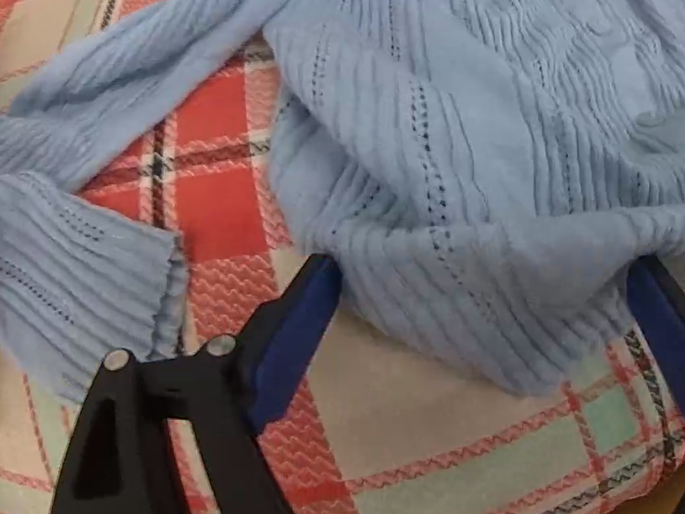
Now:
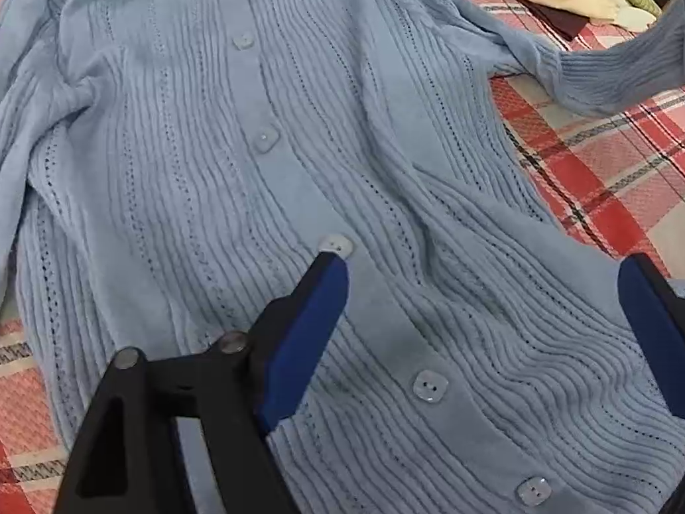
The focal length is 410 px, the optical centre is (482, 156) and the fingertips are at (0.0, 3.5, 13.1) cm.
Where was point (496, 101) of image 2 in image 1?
out of view
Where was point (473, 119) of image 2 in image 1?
[682, 0]
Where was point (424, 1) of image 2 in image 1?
out of view
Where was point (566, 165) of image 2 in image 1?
out of view
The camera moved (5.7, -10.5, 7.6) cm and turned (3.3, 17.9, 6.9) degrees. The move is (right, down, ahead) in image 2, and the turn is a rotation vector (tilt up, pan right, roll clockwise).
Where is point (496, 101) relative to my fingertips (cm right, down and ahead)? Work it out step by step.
Same point in image 1: out of view, so can't triangulate
Depth by eye ≈ 29.4 cm
Right of the camera = (x − centre x) × depth / focal length = (496 − 482) × 29.4 / 410 = 1.0 cm
Down from the camera = (y − centre y) × depth / focal length = (101 − 156) × 29.4 / 410 = -3.9 cm
Offset = (right, down, depth) − fingertips = (1.0, -3.9, 29.4) − (0.0, 3.5, 13.1) = (1.0, -7.4, 16.3) cm
Between the fingers? no
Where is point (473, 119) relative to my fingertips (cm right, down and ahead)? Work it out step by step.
Same point in image 1: (682, 0)
Lens distortion: too large to triangulate
Depth by eye ≈ 25.9 cm
Right of the camera = (x − centre x) × depth / focal length = (473 − 482) × 25.9 / 410 = -0.6 cm
Down from the camera = (y − centre y) × depth / focal length = (119 − 156) × 25.9 / 410 = -2.3 cm
Offset = (right, down, depth) − fingertips = (-0.6, -2.3, 25.9) − (0.0, 3.5, 13.1) = (-0.6, -5.8, 12.8) cm
Between the fingers? no
